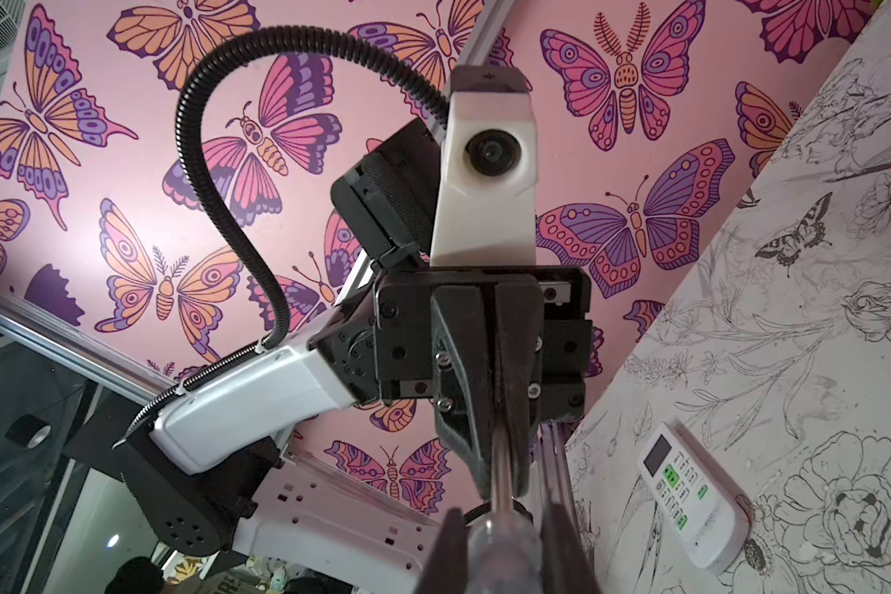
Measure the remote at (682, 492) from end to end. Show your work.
Real size ≈ 13.7 cm
Endpoints: (645, 446), (735, 557)
Size in the image = sqrt((735 - 645)^2 + (557 - 446)^2) = 143 px
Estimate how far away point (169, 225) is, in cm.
68.9
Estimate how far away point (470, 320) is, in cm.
17.9
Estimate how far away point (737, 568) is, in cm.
35.0
